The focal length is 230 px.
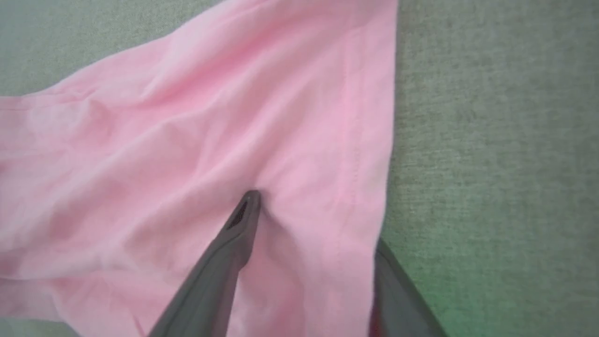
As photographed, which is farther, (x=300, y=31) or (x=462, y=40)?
(x=300, y=31)

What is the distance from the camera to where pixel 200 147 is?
125 mm

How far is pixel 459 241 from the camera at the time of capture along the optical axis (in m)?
0.083

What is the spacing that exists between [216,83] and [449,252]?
0.134 metres

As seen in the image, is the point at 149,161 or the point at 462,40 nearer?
the point at 462,40

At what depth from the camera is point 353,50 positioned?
104 mm

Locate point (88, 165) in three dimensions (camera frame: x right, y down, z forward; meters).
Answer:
(-0.138, -0.014, 0.148)

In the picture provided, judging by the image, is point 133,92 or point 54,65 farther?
point 54,65

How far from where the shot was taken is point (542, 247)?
0.074 metres

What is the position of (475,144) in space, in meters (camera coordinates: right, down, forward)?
(0.063, -0.015, 0.082)

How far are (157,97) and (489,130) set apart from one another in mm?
162

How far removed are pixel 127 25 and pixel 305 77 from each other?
0.134 metres

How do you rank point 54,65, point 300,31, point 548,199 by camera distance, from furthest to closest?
point 54,65
point 300,31
point 548,199

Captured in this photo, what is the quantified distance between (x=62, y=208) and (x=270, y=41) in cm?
16.2

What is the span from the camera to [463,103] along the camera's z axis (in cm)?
8.5

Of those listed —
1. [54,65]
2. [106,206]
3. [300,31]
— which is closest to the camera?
[300,31]

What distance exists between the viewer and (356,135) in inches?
3.87

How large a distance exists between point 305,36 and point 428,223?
0.328 ft

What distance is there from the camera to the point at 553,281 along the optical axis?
0.072 metres

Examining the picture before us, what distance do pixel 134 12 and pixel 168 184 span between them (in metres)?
0.120

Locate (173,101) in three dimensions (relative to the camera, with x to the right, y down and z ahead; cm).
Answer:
(-7.3, -4.9, 13.3)

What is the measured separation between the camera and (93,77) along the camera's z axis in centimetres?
15.7

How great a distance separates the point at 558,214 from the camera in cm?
7.3
